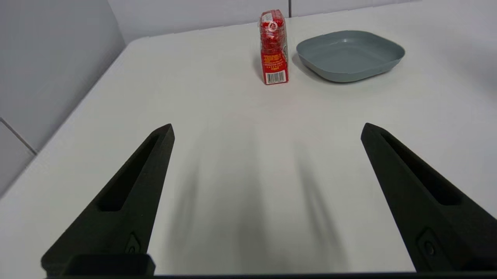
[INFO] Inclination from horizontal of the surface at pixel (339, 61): 2°
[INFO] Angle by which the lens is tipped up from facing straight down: 49°
